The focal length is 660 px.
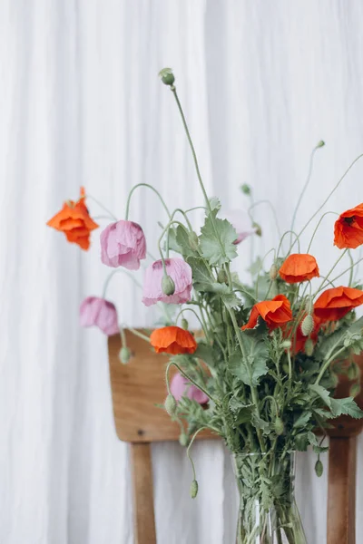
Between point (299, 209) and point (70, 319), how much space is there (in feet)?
1.39

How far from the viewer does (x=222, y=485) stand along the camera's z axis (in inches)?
41.8

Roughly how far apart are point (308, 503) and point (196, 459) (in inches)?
7.5

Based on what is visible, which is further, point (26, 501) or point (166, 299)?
point (26, 501)

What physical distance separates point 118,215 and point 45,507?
19.2 inches

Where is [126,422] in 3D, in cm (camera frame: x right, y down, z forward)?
(-9, 23, 102)

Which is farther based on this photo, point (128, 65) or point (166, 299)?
point (128, 65)

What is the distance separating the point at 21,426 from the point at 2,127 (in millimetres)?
494

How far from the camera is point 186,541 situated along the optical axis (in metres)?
1.07

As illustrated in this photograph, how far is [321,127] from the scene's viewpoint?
3.57 feet

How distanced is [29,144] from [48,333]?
1.05 feet

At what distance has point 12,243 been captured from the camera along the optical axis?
108 centimetres

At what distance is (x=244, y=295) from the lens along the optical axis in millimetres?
843

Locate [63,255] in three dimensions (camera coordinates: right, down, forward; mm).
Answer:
(-200, -28, 1107)

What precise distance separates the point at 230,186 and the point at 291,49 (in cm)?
25

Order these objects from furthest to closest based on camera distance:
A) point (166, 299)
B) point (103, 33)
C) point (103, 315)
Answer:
point (103, 33) → point (103, 315) → point (166, 299)

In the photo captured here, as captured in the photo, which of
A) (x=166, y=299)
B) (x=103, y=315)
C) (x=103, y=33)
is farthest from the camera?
(x=103, y=33)

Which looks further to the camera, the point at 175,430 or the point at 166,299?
the point at 175,430

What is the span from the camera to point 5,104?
3.60ft

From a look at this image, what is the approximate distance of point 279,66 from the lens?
111cm

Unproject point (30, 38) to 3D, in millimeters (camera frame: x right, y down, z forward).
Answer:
(-258, -399, 1119)

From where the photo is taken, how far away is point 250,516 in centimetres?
79

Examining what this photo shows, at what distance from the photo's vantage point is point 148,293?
725 millimetres
